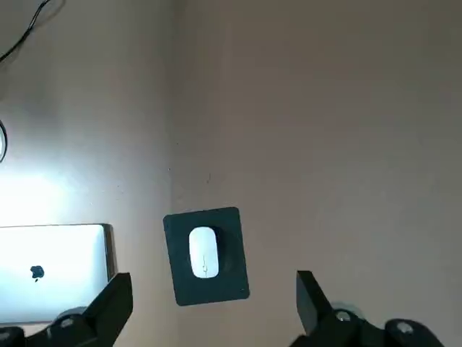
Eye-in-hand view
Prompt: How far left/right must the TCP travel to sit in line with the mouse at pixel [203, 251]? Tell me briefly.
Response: Just about 52 mm left.

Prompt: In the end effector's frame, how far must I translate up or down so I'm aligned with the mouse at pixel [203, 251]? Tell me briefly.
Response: It's 157 mm down in the gripper's frame.

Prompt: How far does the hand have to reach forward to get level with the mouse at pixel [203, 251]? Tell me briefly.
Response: Around 417 mm forward.

